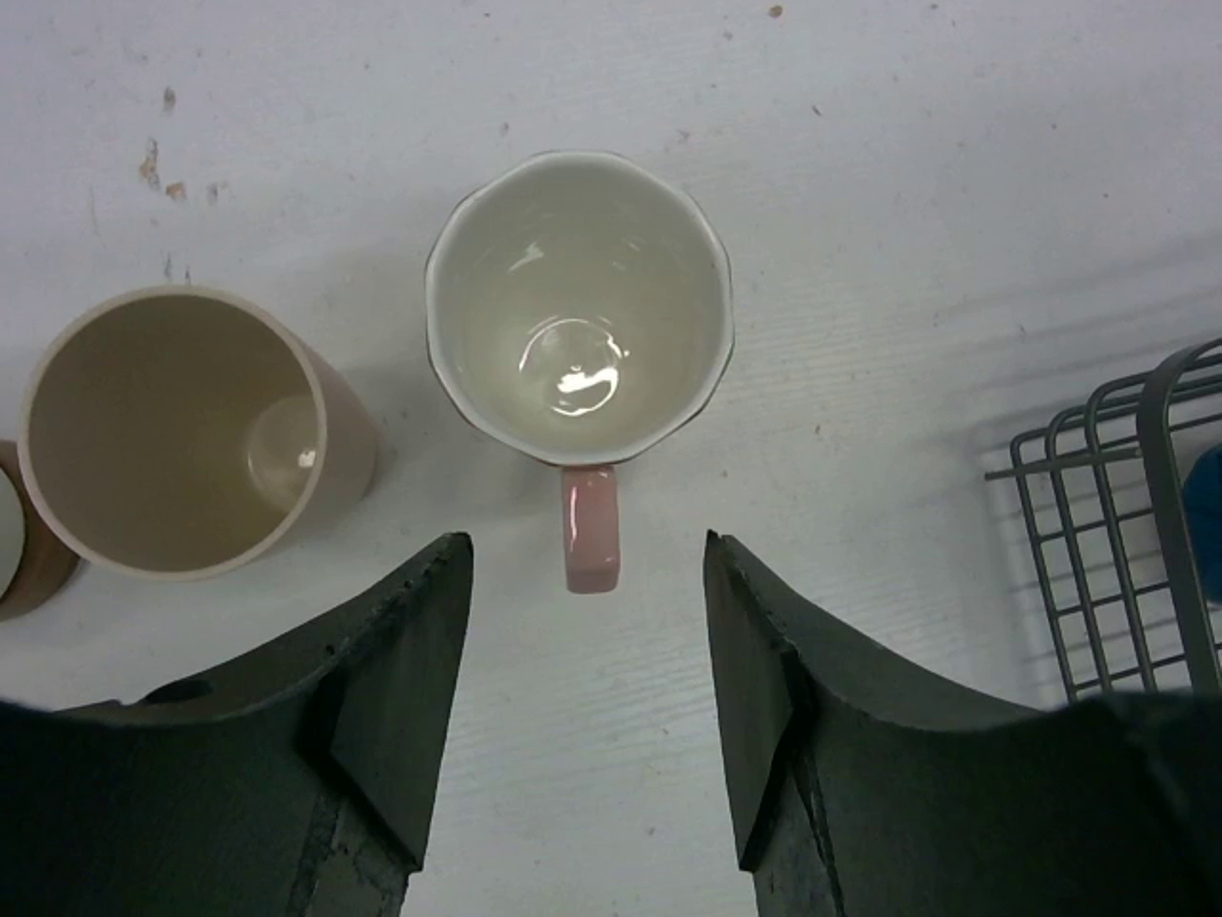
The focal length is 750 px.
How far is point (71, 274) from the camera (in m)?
0.29
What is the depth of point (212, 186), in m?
0.30
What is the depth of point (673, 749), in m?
0.30
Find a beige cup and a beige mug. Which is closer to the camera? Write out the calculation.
Beige cup: at (193, 440), depth ~ 26.1 cm
Beige mug: at (554, 362), depth ~ 30.2 cm
Compare the depths: 26.1 < 30.2
Answer: beige cup
